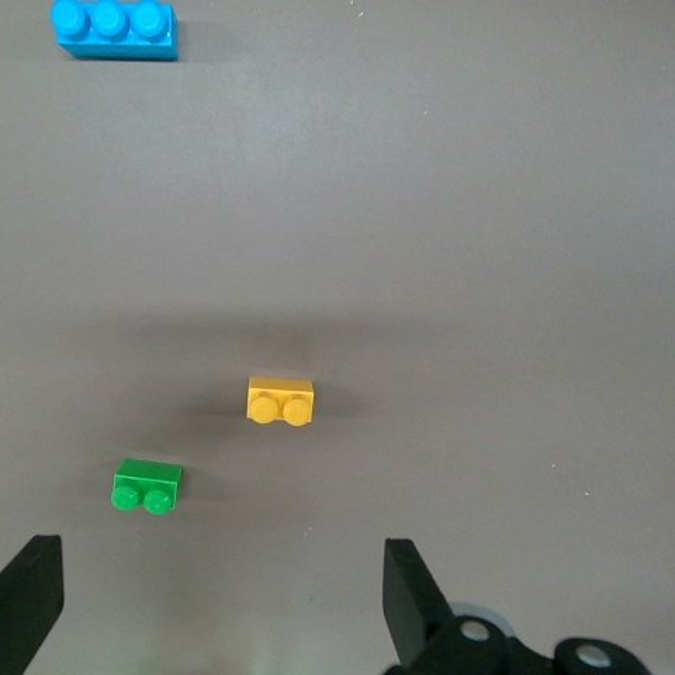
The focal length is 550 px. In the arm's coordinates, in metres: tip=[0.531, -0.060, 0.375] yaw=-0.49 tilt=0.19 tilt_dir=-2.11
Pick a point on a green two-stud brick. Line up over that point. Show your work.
Green two-stud brick: at (151, 484)
Where the gripper would land: (252, 300)
Gap right in the picture ≈ -0.103 m
Gap up in the picture ≈ -0.173 m
Picture right, in the arm's axes = (cos(yaw), sin(yaw)) = (cos(-0.49), sin(-0.49)) = (0.882, -0.471)
Picture up, in the arm's axes = (-sin(yaw), cos(yaw)) = (0.471, 0.882)
Move = gap right * picture right + gap up * picture up = -0.103 * (0.882, -0.471) + (-0.173) * (0.471, 0.882) = (-0.172, -0.104) m
Target = tip + move = (0.531, -0.060) + (-0.172, -0.104) = (0.359, -0.164) m
Length of the move = sqrt((-0.172)^2 + (-0.104)^2) = 0.201 m
Lined up before moving (within 0.02 m)? 0.201 >= 0.02, so no
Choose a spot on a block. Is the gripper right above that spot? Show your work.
Block: at (107, 28)
Where the gripper would land: (252, 300)
Gap right in the picture ≈ -0.111 m
Gap up in the picture ≈ 0.231 m
Picture right, in the arm's axes = (cos(yaw), sin(yaw)) = (cos(-0.49), sin(-0.49)) = (0.882, -0.471)
Picture up, in the arm's axes = (-sin(yaw), cos(yaw)) = (0.471, 0.882)
Move = gap right * picture right + gap up * picture up = -0.111 * (0.882, -0.471) + 0.231 * (0.471, 0.882) = (0.011, 0.256) m
Target = tip + move = (0.531, -0.060) + (0.011, 0.256) = (0.542, 0.196) m
Length of the move = sqrt(0.011^2 + 0.256^2) = 0.256 m
Lined up (within 0.02 m)? 0.256 >= 0.02, so no
